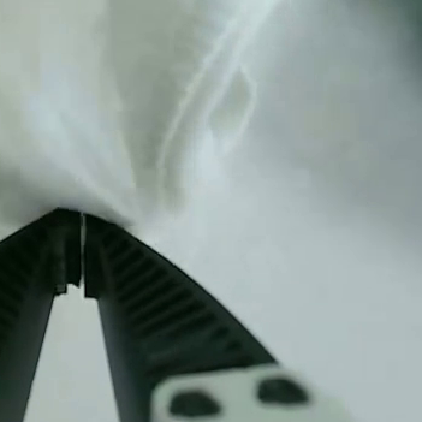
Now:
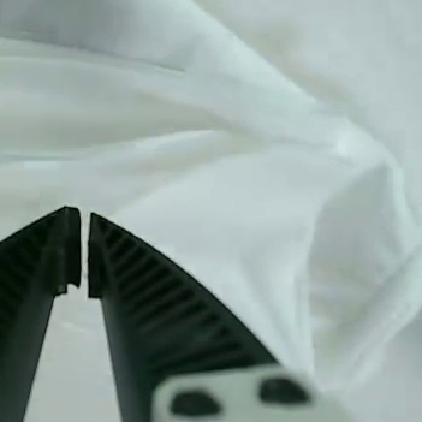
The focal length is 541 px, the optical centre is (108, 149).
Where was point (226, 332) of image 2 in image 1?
on the gripper
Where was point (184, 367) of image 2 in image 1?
on the gripper
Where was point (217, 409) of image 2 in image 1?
on the gripper
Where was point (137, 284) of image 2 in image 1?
on the gripper
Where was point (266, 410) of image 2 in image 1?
on the gripper
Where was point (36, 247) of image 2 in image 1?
on the gripper
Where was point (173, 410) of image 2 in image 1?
on the gripper
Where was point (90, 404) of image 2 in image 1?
out of view
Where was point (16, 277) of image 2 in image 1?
on the gripper
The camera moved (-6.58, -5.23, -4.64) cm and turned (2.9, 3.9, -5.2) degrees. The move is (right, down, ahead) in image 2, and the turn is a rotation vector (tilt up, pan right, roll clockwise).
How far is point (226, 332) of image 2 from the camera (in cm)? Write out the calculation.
Match in image 1: it moves with the camera, so can't triangulate
Depth by eye ≈ 9.0 cm
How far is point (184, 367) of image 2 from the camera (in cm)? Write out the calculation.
Match in image 1: it moves with the camera, so can't triangulate
Depth by eye ≈ 8.2 cm
